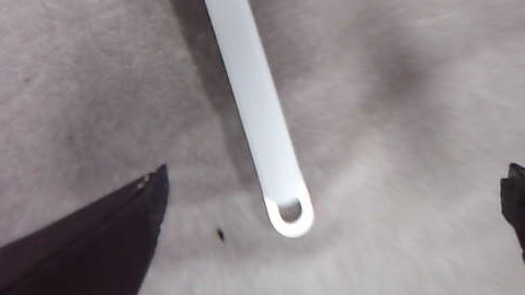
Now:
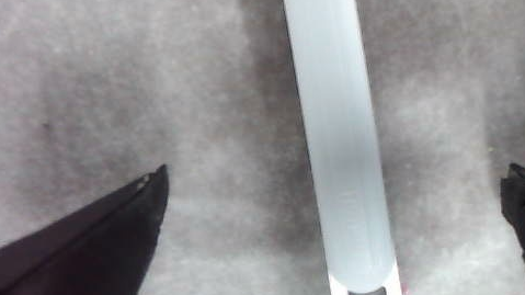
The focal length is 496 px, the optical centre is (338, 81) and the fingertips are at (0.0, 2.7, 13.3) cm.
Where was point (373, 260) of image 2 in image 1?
[289, 181]
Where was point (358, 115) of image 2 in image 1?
[271, 101]
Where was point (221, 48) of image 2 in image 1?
[180, 74]
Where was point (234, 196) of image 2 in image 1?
[198, 164]
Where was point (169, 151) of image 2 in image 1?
[153, 142]
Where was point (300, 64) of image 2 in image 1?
[231, 76]
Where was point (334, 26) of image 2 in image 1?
[249, 53]
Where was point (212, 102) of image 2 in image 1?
[177, 108]
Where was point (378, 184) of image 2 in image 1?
[288, 139]
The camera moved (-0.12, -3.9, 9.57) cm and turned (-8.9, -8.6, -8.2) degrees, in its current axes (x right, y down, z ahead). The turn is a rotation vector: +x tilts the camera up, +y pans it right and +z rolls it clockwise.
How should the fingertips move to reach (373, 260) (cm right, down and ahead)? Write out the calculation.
In image 1: (289, 181)
Lens distortion: small
With the camera's turn undone = (289, 181) rotated by (8.9, 8.6, 8.2) degrees = (356, 100)
Disparity in y = 100 − 260 = -160 px
Pixels from centre = 100 − 81 = 19 px
Depth = (focal length × move down − pixels from centre × move ahead) ÷ disparity = (496 × (-3.9) − 19 × 9.57) ÷ (-160) = (-1934.4 − 181.83) ÷ (-160) = -2116.23 ÷ (-160) = 13.2 cm
Right of the camera = (x − centre x) × depth ÷ focal length = (373 − 338) × 13.2 ÷ 496 = 0.9 cm
Down from the camera = (y − centre y) × depth ÷ focal length = (260 − 81) × 13.2 ÷ 496 = 4.8 cm
Offset = (right, down, depth) − fingertips = (0.9, 4.8, 13.2) − (0.0, 2.7, 13.3) = (0.9, 2.1, -0.1) cm
Would the fingertips close on that exact spot? no
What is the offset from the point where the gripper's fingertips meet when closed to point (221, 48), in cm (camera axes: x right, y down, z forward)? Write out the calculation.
In image 1: (180, 74)
Lens distortion: small
With the camera's turn undone = (180, 74) rotated by (8.9, 8.6, 8.2) degrees = (265, -19)
Disparity in y = -19 − 48 = -67 px
Pixels from centre = -19 − 81 = -100 px
Depth = (focal length × move down − pixels from centre × move ahead) ÷ disparity = (496 × (-3.9) − (-100) × 9.57) ÷ (-67) = (-1934.4 − (-957)) ÷ (-67) = -977.4 ÷ (-67) = 14.6 cm
Right of the camera = (x − centre x) × depth ÷ focal length = (221 − 338) × 14.6 ÷ 496 = -3.4 cm
Down from the camera = (y − centre y) × depth ÷ focal length = (48 − 81) × 14.6 ÷ 496 = -1.0 cm
Offset = (right, down, depth) − fingertips = (-3.4, -1.0, 14.6) − (0.0, 2.7, 13.3) = (-3.4, -3.7, 1.3) cm
Would the fingertips close on that exact spot? no
